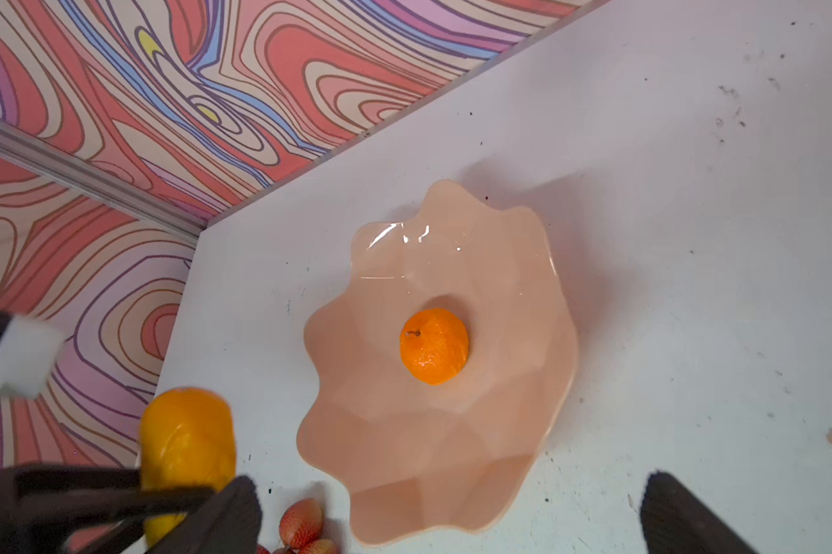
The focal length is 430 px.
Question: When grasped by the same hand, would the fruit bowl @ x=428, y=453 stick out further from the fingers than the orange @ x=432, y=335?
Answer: yes

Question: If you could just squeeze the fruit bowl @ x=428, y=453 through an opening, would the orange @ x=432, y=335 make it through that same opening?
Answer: yes

